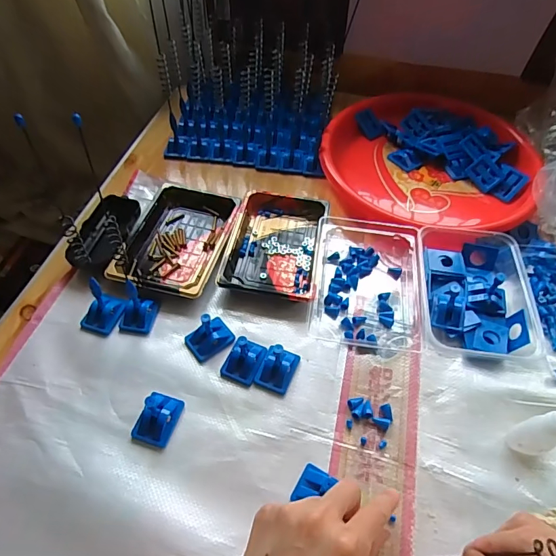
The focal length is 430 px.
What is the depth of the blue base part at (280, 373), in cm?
40.7
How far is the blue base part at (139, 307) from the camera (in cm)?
43.9
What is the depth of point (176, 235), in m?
0.504
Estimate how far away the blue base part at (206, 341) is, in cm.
42.7
